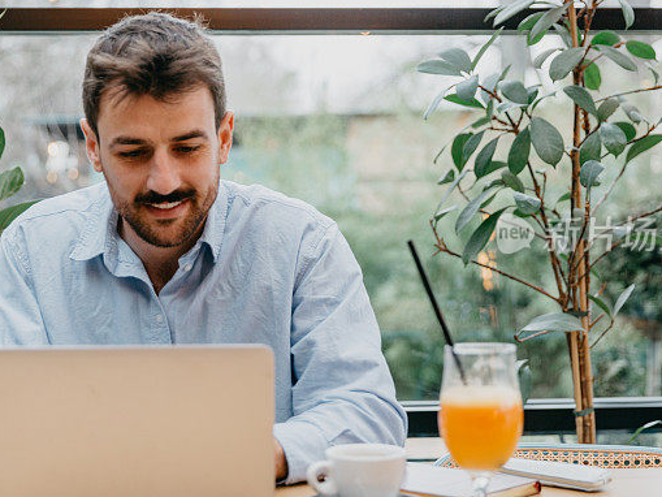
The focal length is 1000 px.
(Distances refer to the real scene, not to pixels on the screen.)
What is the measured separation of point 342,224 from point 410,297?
28 centimetres

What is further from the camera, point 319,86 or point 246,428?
point 319,86

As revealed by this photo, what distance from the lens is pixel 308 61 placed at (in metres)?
2.85

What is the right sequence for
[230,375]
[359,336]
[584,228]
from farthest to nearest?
[584,228]
[359,336]
[230,375]

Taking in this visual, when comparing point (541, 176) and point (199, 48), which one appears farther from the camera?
point (541, 176)

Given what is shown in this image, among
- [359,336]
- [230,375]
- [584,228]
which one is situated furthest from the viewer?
[584,228]

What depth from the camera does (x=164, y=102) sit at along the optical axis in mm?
1723

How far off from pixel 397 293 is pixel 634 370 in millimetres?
704

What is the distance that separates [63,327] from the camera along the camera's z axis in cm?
184

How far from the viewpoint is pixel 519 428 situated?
116 centimetres

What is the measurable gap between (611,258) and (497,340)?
0.40m

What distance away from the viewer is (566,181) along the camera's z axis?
2.85 meters

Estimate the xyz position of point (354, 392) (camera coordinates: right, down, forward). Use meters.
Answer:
(0.04, 0.23, 1.60)

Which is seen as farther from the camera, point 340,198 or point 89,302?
point 340,198

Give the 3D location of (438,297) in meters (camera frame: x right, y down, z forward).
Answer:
(0.31, 0.14, 2.88)

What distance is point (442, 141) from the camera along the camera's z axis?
287cm

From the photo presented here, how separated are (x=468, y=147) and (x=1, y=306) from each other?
47.8 inches

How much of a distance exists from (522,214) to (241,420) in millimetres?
1492

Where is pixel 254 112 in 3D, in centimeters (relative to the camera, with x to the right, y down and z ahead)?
(-22, -39, 286)

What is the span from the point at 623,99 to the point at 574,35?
0.20 m

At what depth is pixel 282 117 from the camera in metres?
2.86

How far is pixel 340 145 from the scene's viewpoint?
9.39ft

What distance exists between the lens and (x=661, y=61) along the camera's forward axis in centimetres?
292
